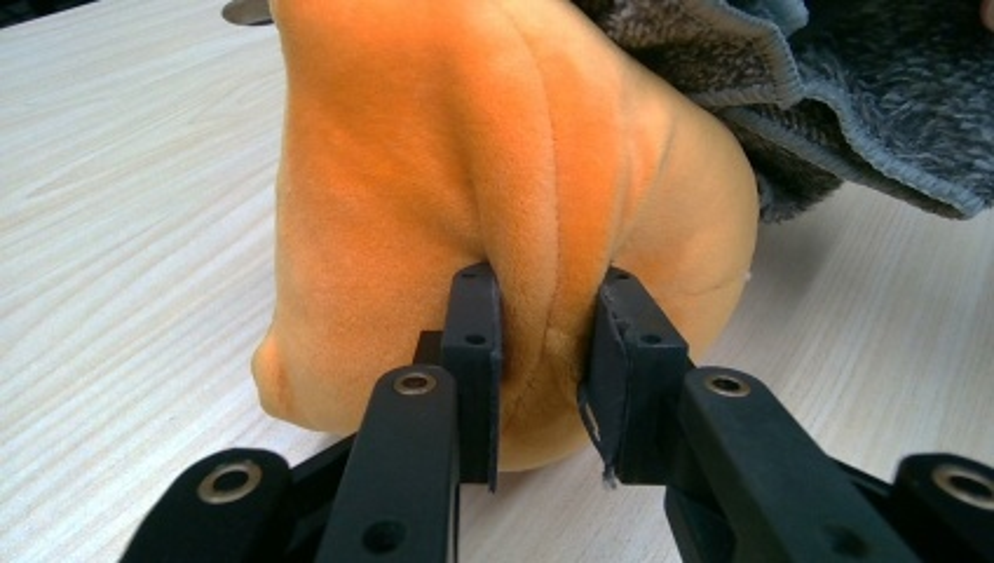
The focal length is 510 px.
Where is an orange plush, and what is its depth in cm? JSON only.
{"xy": [491, 146], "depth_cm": 8.7}
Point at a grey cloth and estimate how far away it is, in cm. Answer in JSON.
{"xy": [842, 83], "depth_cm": 12.8}
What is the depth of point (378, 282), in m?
0.099
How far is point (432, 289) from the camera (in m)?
0.100
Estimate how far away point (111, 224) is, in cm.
20.8
